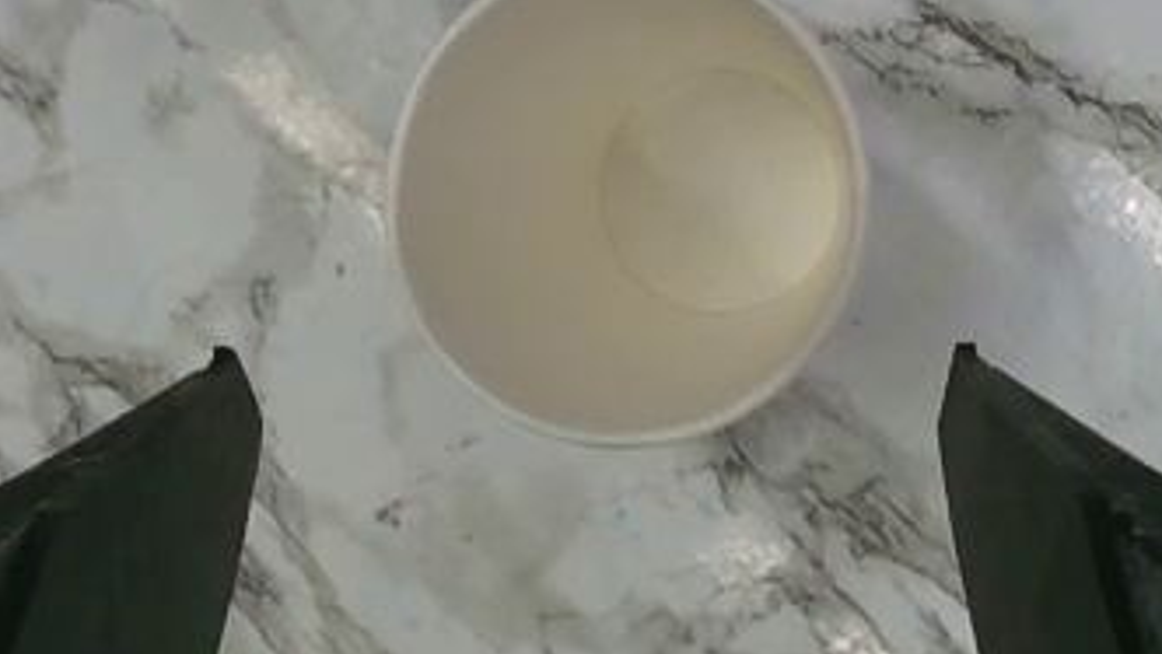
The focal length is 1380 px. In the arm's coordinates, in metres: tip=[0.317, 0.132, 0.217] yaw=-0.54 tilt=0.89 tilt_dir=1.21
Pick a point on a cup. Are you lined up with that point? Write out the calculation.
Cup: pixel (628, 159)
Going straight down, the gripper lands at: (796, 301)
Gap right in the image ≈ -0.044 m
Gap up in the image ≈ 0.037 m
Image right, in the arm's axes = (cos(yaw), sin(yaw)) = (cos(-0.54), sin(-0.54)) = (0.858, -0.514)
Image up, in the arm's axes = (-sin(yaw), cos(yaw)) = (0.514, 0.858)
Move = gap right * image right + gap up * image up = -0.044 * (0.858, -0.514) + 0.037 * (0.514, 0.858) = (-0.019, 0.054) m
Goal = tip + move = (0.317, 0.132) + (-0.019, 0.054) = (0.298, 0.186) m
Length of the move = sqrt((-0.019)^2 + 0.054^2) = 0.057 m
Lined up (within 0.02 m)? 0.057 >= 0.02, so no
